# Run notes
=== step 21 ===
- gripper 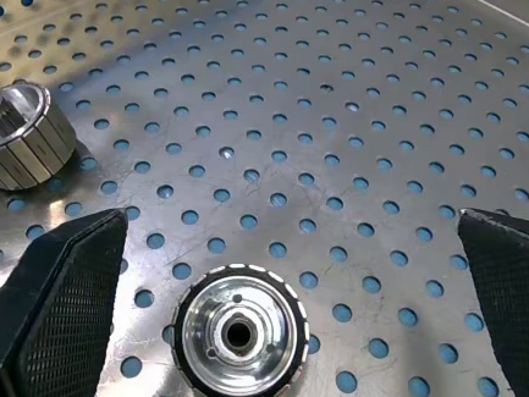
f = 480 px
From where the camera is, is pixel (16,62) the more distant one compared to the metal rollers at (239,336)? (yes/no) yes
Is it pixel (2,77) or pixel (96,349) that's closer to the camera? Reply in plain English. Pixel (96,349), by the look of it.
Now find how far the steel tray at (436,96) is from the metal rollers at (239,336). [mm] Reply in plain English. Straight line: 153 millimetres.
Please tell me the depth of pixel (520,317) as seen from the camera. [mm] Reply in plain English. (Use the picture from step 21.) Somewhere near 83 millimetres.
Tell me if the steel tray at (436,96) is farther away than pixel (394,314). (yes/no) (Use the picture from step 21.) yes
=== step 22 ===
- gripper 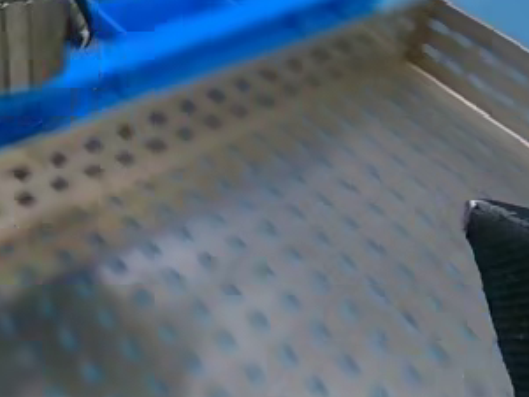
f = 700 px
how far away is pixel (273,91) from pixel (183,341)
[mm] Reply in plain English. roughly 126 millimetres
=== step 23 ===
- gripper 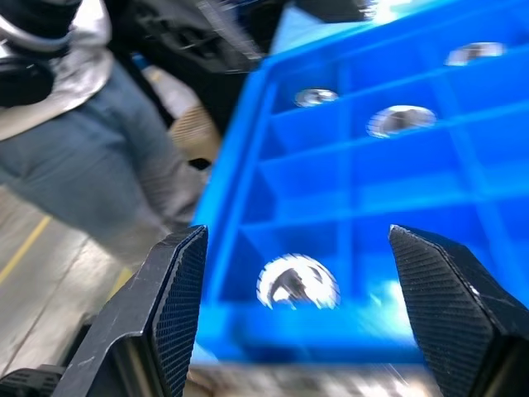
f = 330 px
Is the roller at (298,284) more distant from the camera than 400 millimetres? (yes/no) no
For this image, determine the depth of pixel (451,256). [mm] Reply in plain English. 74 millimetres.
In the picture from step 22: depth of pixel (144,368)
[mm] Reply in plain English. Close to 229 millimetres.
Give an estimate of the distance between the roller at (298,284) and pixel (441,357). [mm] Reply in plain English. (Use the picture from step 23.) Roughly 83 millimetres in a straight line.
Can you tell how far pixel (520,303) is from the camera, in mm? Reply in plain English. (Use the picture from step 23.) About 63 millimetres.
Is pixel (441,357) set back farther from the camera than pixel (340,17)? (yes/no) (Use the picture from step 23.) no
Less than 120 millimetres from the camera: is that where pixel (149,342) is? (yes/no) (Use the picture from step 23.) yes
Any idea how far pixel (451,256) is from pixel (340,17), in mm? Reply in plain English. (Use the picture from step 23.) Somewhere around 113 millimetres.
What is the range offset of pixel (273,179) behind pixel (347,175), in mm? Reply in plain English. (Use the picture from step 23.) That's about 28 millimetres.
